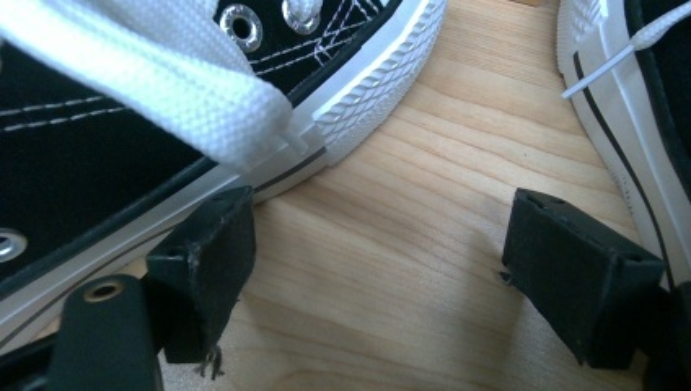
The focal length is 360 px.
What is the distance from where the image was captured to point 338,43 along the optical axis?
112 millimetres

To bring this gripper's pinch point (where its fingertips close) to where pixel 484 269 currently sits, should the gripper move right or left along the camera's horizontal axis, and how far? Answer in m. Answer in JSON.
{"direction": "right", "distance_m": 0.032}

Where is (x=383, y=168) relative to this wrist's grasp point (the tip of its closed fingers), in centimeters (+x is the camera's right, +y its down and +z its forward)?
(0.4, -1.5, 0.7)

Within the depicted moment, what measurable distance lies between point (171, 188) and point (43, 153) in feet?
0.080

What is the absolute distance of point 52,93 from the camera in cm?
6.2

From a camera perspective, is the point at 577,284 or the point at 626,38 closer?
the point at 577,284

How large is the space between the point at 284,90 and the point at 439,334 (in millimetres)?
80

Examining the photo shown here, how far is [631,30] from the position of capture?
0.339ft

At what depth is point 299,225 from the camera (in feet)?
0.359

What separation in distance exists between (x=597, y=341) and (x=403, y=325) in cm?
4.5

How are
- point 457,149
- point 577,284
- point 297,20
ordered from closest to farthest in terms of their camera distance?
point 577,284 → point 297,20 → point 457,149

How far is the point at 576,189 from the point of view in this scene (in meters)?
0.115

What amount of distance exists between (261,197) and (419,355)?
2.51 inches

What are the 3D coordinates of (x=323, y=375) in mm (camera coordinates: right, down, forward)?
(-5, 46, 90)

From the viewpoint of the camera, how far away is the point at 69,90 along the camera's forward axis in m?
0.063

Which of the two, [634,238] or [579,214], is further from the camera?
[634,238]

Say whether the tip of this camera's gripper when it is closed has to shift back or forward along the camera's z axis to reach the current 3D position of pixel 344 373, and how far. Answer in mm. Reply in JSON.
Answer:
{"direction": "back", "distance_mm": 23}

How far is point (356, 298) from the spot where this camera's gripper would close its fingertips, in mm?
27

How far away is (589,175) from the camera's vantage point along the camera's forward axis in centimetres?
11.8

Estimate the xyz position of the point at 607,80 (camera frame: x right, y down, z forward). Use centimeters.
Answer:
(8.1, -3.5, 10.9)

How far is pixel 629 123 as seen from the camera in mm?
101

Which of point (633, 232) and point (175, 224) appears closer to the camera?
point (175, 224)

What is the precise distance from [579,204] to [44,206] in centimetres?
14.0

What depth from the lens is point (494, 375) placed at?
9.0 centimetres

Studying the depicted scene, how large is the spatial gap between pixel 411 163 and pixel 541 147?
4.7cm

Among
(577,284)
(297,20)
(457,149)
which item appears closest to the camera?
(577,284)

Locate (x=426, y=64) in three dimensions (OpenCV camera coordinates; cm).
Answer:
(3.3, -5.3, 14.2)
